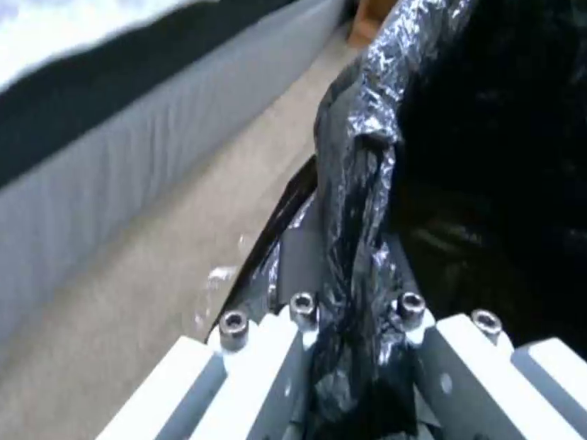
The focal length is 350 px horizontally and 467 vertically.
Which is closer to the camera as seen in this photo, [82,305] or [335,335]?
[335,335]

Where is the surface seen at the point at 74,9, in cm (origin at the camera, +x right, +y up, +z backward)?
(-21.3, 15.4, -34.3)

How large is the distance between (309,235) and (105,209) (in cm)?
52.6

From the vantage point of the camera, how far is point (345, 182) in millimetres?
108

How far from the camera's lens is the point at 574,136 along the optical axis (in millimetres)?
180

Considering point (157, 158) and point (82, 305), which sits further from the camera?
point (157, 158)

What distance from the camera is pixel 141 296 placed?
0.574 meters

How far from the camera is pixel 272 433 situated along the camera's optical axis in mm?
77

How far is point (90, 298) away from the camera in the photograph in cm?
54.4

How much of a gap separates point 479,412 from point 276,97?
38.74 inches

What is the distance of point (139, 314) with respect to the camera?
21.87 inches

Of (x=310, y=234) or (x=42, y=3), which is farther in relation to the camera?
(x=42, y=3)

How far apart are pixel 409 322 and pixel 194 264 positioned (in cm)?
58.1

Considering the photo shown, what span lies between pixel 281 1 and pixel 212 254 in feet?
1.697

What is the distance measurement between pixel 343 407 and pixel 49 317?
1.835ft

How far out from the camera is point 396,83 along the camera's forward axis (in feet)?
0.402

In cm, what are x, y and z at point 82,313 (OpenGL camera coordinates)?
(-31.8, -10.5, -52.9)

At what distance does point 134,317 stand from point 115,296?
4.2 cm

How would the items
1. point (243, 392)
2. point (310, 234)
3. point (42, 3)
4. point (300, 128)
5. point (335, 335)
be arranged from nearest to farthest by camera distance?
point (243, 392) < point (335, 335) < point (310, 234) < point (42, 3) < point (300, 128)

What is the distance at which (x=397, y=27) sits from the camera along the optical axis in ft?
0.433

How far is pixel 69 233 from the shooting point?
0.499m

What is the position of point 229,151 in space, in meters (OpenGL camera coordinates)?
(-0.150, 0.121, -0.821)

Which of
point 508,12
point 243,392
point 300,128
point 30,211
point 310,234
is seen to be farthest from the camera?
point 300,128
